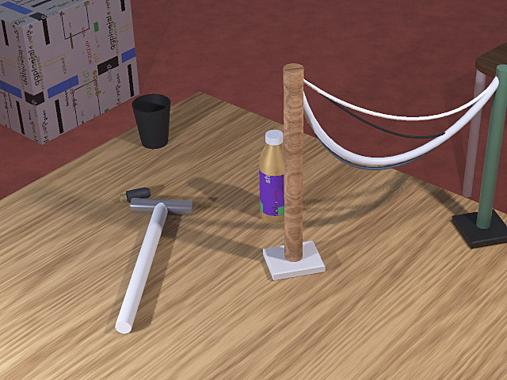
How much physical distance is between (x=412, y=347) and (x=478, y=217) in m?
0.317

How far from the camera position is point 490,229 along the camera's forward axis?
5.408 feet

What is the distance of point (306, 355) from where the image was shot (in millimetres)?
1429

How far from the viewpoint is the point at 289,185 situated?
150.5cm

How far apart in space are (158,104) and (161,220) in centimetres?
33.5

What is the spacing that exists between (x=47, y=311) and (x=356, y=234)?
535mm

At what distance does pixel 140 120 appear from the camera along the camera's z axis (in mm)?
1883

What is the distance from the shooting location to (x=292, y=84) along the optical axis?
1.405m

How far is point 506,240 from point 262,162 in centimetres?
43.2

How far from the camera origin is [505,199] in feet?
9.752

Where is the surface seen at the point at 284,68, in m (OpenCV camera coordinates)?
(0.045, -0.176, 1.406)

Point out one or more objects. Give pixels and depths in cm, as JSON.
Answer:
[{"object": "plug", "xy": [135, 194], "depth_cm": 175.7}, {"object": "hammer", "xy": [147, 252], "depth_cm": 160.3}]

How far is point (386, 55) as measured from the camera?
3.816m

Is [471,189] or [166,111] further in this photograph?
[471,189]

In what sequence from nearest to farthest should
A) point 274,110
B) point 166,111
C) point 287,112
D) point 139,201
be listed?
point 287,112 → point 139,201 → point 166,111 → point 274,110

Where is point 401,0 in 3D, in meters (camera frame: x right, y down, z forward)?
(0.649, -0.833, 4.259)

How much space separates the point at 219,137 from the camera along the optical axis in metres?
1.953

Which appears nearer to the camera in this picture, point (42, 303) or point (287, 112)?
point (287, 112)
